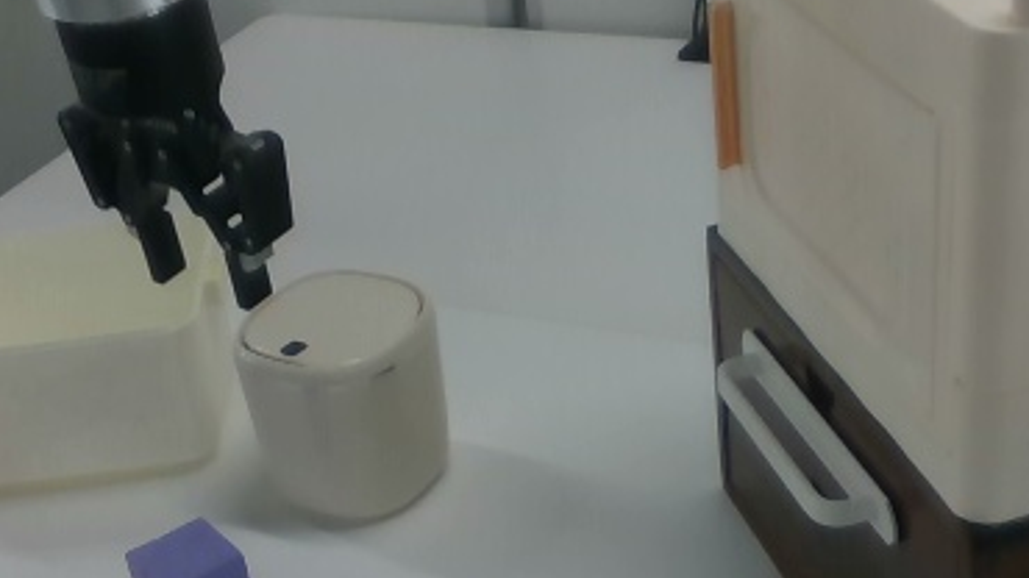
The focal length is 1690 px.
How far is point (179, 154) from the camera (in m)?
0.859
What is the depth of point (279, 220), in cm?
87.3
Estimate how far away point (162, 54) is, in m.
0.816
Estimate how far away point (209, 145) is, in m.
0.847
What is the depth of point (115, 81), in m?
0.820
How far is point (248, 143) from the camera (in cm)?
83.8
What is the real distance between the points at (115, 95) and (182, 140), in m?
0.044
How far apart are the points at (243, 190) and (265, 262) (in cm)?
6.0
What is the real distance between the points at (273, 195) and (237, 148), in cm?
3.3
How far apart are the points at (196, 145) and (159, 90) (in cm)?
3.8
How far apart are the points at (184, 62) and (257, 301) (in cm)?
13.9
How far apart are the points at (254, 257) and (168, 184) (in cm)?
5.8
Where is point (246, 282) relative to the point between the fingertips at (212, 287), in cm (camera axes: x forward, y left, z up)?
-3.4, -2.3, 0.1
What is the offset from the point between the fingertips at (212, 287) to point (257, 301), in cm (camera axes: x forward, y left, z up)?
-3.0, -2.8, -0.9
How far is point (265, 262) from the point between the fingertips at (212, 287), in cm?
5.1
